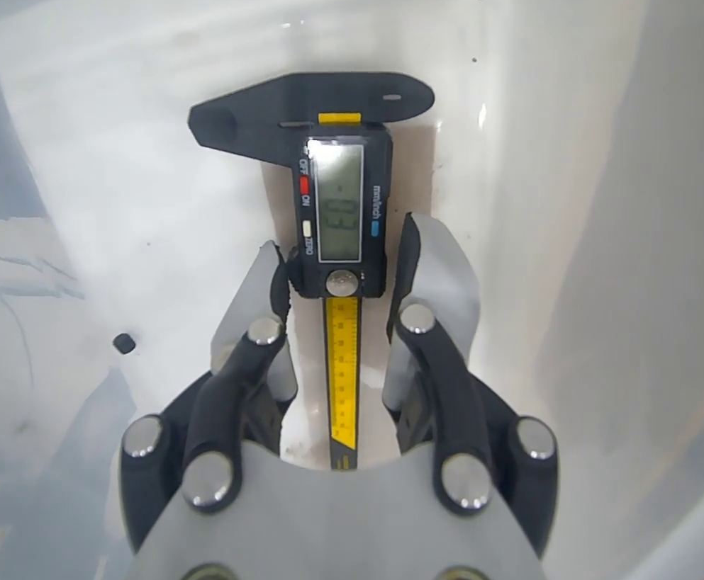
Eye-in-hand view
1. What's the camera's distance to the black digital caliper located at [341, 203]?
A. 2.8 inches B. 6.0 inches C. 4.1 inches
C.
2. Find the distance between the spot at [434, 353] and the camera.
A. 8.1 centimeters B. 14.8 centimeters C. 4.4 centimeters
A.
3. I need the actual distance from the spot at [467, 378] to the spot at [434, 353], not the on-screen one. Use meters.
0.009 meters
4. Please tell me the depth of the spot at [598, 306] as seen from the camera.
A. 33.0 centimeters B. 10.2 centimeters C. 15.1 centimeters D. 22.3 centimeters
C.
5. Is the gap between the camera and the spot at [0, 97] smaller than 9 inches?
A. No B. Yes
B.
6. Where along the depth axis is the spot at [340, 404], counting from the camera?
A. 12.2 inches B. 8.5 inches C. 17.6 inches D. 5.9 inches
D.
